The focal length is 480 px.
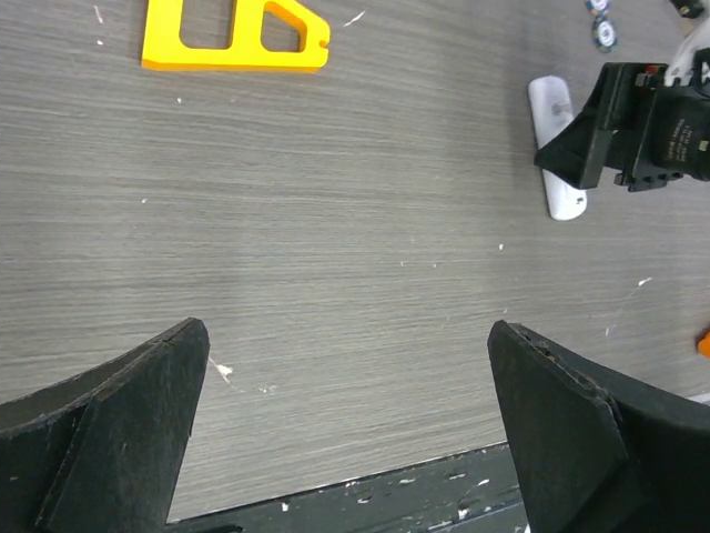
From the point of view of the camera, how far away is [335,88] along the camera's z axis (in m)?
0.378

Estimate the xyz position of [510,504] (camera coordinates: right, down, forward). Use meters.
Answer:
(0.154, 0.235, 0.465)

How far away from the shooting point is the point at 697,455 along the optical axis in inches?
2.34

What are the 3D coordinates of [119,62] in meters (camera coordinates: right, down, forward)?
(-0.151, -0.131, 0.309)

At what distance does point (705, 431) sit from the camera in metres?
0.060

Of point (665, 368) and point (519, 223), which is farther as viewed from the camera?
point (665, 368)

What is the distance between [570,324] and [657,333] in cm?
16.1

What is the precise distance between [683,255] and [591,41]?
29.7 centimetres

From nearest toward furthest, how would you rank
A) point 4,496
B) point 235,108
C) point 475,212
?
point 4,496 < point 235,108 < point 475,212

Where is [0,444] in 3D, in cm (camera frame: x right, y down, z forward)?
(-4.5, 2.3, 6.1)

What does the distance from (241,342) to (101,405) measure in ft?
0.868

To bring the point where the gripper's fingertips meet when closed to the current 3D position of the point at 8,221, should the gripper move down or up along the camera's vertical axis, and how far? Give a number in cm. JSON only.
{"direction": "up", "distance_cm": 4.5}

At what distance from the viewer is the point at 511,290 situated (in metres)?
0.465

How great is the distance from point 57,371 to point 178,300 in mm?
81

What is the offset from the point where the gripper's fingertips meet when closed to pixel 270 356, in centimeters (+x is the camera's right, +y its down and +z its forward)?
(-6.3, 4.8, 20.6)

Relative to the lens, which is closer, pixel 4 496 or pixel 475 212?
pixel 4 496

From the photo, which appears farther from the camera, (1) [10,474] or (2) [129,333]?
(2) [129,333]

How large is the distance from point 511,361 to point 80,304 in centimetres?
27.4

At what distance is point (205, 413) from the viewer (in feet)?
1.097

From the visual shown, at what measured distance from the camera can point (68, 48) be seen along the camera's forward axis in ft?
0.971

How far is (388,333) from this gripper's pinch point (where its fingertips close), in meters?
0.257

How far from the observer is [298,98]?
1.195 feet

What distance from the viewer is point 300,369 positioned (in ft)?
1.200

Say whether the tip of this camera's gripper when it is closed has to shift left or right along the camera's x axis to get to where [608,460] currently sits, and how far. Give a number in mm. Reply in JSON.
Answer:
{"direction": "right", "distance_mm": 43}

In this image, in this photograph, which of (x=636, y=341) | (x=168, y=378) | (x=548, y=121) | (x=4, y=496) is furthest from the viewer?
(x=636, y=341)

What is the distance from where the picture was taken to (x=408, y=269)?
0.410 m

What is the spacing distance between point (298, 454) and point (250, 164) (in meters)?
0.220
